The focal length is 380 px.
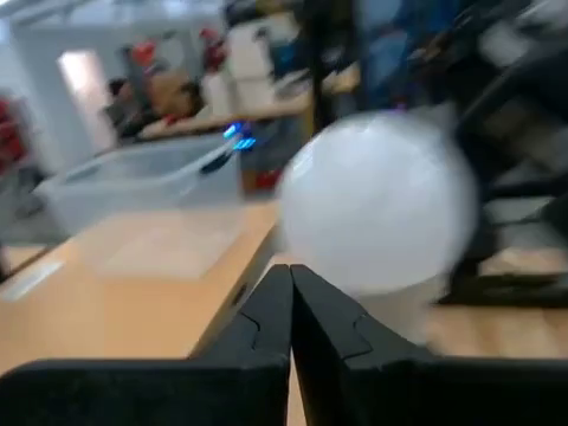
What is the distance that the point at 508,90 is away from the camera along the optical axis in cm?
19.3

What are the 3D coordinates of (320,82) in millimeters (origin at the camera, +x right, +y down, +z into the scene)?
(95, -352, 1043)

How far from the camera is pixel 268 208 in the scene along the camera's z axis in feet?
4.046

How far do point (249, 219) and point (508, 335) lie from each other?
2.443ft

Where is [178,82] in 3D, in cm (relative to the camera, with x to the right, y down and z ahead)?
(-70.4, -86.4, 249.7)

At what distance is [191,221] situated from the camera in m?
0.850

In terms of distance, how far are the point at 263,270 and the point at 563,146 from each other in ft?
2.519

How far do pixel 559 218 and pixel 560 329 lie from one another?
0.518m

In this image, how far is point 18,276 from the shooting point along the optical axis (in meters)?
1.058

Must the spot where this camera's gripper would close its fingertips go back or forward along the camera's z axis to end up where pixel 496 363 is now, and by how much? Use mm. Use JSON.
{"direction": "back", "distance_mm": 73}

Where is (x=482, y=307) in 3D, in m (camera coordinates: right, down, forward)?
(0.332, 0.159, 0.663)

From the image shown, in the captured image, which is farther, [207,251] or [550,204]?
[207,251]

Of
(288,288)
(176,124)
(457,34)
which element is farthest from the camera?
(176,124)

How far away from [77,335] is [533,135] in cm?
83.2

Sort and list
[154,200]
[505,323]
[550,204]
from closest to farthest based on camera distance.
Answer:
[550,204]
[505,323]
[154,200]

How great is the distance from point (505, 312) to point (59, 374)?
734 mm

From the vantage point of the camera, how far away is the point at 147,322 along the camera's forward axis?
757mm

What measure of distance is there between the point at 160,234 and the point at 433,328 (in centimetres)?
58.1

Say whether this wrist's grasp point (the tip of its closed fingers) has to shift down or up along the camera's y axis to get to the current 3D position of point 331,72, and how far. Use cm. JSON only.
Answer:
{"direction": "up", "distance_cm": 39.4}

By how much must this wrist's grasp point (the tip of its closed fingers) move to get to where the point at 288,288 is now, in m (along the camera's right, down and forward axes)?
(-0.002, -0.003, -0.023)

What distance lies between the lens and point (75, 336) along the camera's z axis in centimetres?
75.1

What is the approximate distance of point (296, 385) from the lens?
57.3 cm

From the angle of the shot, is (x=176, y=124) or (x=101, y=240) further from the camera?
(x=176, y=124)

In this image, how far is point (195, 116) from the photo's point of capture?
8.059 ft

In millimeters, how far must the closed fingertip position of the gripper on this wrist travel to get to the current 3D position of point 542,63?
171

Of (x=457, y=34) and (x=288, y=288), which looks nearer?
(x=288, y=288)

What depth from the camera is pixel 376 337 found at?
0.216 ft
